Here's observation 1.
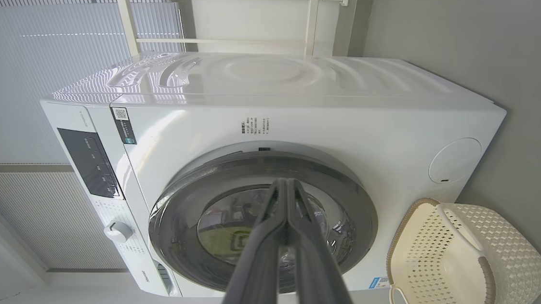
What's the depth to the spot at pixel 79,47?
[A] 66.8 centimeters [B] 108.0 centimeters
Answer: B
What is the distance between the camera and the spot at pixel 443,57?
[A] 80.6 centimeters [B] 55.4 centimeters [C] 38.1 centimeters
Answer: B
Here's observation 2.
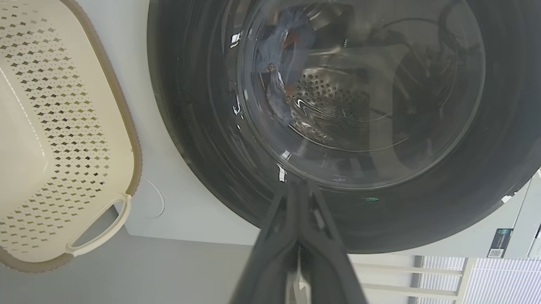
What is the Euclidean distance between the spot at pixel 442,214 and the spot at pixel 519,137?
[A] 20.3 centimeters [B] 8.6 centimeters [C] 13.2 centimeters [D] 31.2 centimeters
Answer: C
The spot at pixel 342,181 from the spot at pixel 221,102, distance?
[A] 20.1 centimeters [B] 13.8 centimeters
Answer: A
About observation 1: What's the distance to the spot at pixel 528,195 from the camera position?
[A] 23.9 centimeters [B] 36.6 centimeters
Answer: B
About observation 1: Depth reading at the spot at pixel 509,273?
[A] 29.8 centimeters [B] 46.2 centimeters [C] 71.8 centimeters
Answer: A
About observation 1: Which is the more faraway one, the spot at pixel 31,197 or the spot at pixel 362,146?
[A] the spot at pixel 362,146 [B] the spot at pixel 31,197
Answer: B
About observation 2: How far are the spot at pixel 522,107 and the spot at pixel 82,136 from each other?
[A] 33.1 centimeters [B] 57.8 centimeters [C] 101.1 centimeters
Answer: B
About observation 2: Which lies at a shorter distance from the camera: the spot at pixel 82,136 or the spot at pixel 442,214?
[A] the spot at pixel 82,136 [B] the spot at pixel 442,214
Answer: B
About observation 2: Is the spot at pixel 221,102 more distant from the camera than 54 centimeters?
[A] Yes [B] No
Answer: B
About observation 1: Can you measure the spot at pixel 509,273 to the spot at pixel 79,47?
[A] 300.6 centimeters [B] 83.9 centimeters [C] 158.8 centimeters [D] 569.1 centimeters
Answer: C
